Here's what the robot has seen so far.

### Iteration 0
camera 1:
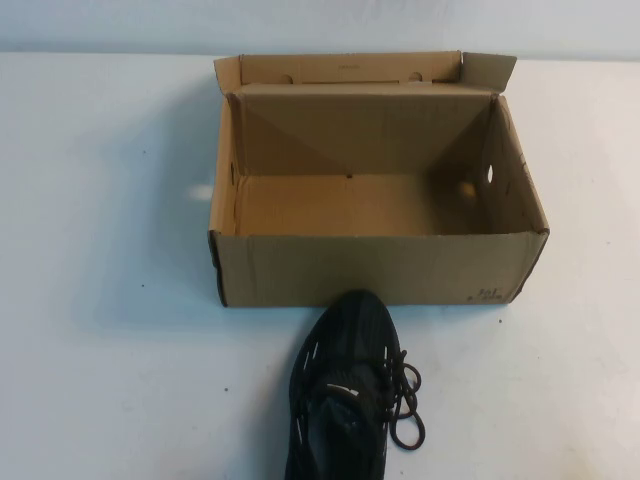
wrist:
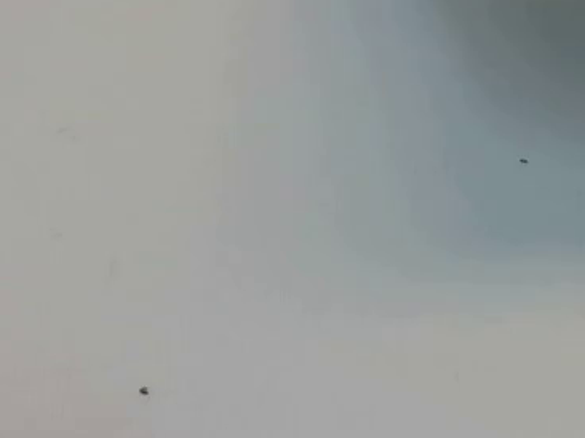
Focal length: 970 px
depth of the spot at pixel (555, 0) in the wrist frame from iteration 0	46.7 centimetres

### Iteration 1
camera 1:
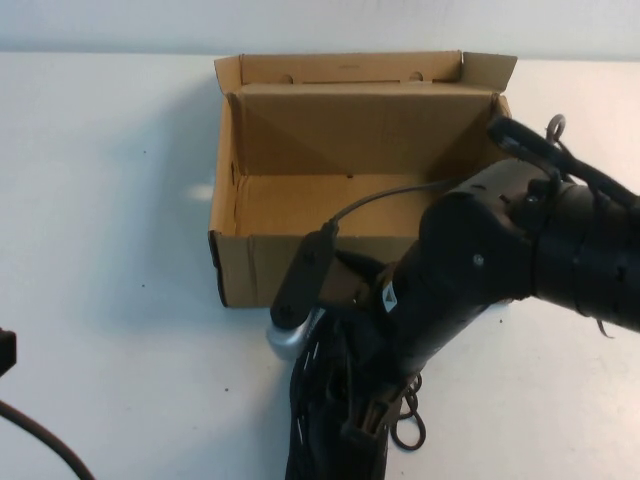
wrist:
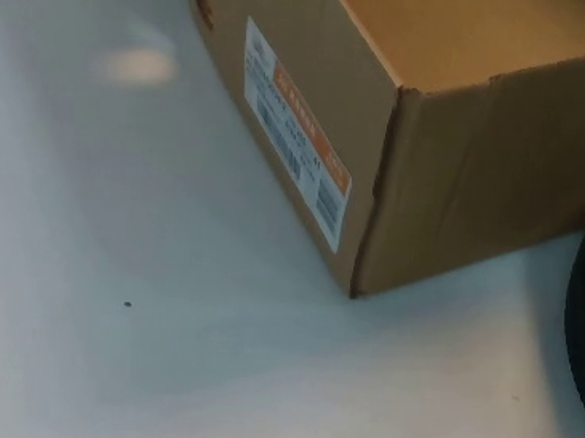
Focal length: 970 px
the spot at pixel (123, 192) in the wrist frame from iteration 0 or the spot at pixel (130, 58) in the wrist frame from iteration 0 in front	the spot at pixel (123, 192) in the wrist frame from iteration 0
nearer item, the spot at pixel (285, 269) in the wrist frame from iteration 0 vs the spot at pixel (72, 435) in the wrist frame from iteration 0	the spot at pixel (72, 435) in the wrist frame from iteration 0
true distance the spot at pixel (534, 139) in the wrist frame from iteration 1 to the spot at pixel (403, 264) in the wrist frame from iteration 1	8.0 centimetres
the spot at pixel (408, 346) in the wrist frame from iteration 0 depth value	28.9 centimetres
